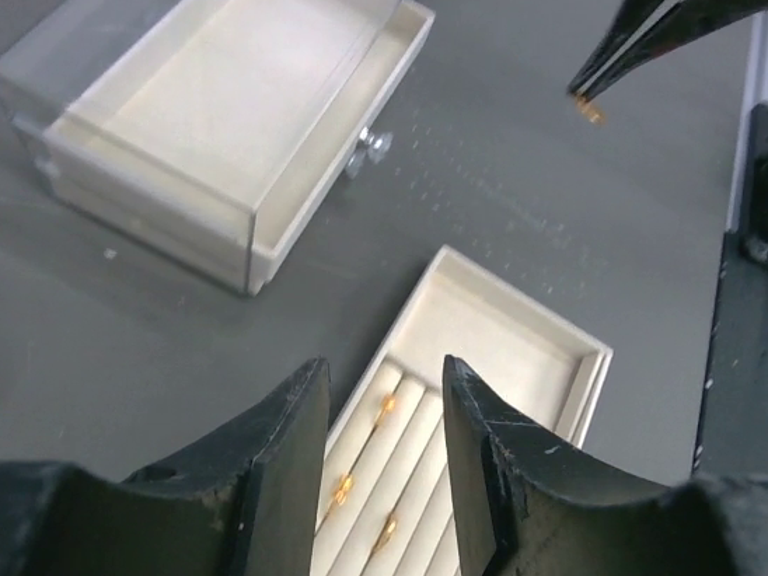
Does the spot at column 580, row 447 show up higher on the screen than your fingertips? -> no
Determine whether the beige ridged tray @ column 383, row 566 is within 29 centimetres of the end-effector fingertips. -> yes
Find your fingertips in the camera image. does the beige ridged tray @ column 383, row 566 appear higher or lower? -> lower
